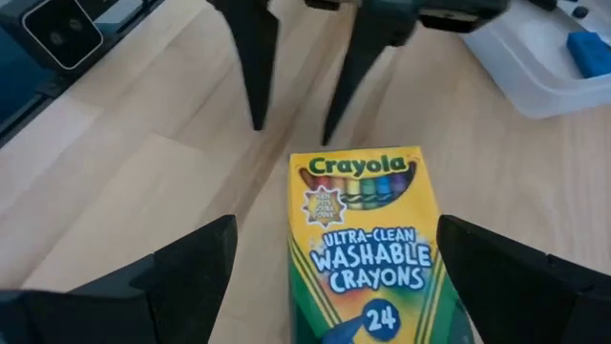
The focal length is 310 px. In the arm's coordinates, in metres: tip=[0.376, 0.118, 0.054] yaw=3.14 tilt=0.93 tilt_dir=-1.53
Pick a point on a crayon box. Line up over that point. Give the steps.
Crayon box: at (374, 295)
Going straight down, the gripper lands at: (334, 256)
Offset right in the picture: about 0.016 m
Offset up in the picture: about -0.016 m
Picture right, in the arm's axes = (cos(yaw), sin(yaw)) = (cos(3.14), sin(3.14)) = (-1.000, 0.002)
Picture up, in the arm's axes = (-sin(yaw), cos(yaw)) = (-0.002, -1.000)
Move = offset right * picture right + offset up * picture up = 0.016 * (-1.000, 0.002) + (-0.016) * (-0.002, -1.000) = (-0.016, 0.016) m
Goal = tip + move = (0.376, 0.118) + (-0.016, 0.016) = (0.360, 0.134) m
Distance to move = sqrt((-0.016)^2 + 0.016^2) = 0.023 m
Lined up to begin with (within 0.02 m)? 0.023 >= 0.02, so no
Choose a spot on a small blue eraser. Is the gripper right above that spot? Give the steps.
Small blue eraser: at (590, 52)
Going straight down, the gripper lands at: (334, 256)
Offset right in the picture: about 0.187 m
Offset up in the picture: about 0.145 m
Picture right, in the arm's axes = (cos(yaw), sin(yaw)) = (cos(3.14), sin(3.14)) = (-1.000, 0.002)
Picture up, in the arm's axes = (-sin(yaw), cos(yaw)) = (-0.002, -1.000)
Move = offset right * picture right + offset up * picture up = 0.187 * (-1.000, 0.002) + 0.145 * (-0.002, -1.000) = (-0.187, -0.145) m
Goal = tip + move = (0.376, 0.118) + (-0.187, -0.145) = (0.189, -0.027) m
Distance to move = sqrt((-0.187)^2 + (-0.145)^2) = 0.237 m
Lined up (within 0.02 m)? 0.237 >= 0.02, so no
